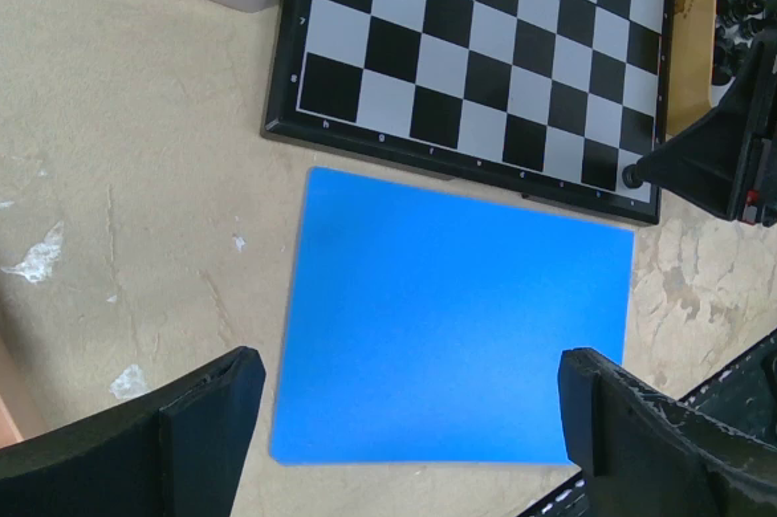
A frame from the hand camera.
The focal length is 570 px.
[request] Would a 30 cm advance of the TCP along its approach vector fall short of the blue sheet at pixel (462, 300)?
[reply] no
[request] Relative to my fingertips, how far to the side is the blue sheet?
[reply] right by 1.7 cm
